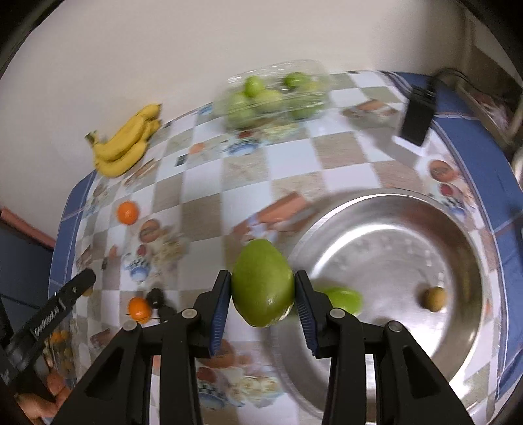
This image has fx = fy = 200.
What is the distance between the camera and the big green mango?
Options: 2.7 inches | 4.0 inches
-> 4.0 inches
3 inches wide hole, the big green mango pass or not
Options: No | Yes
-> Yes
